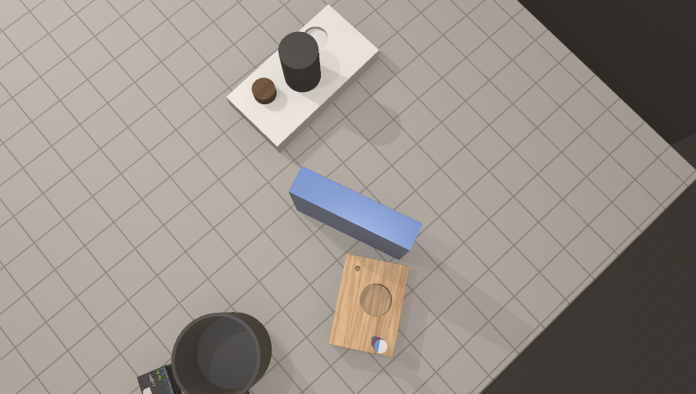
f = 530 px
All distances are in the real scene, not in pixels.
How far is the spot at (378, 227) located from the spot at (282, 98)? 19.0 centimeters
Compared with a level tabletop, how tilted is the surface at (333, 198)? 0 deg
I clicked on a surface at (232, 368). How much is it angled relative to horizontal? 0 deg
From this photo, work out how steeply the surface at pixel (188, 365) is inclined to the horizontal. 90 deg
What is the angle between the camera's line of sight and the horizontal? 78 deg
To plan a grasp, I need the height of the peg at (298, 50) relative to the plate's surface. 5.6 centimeters
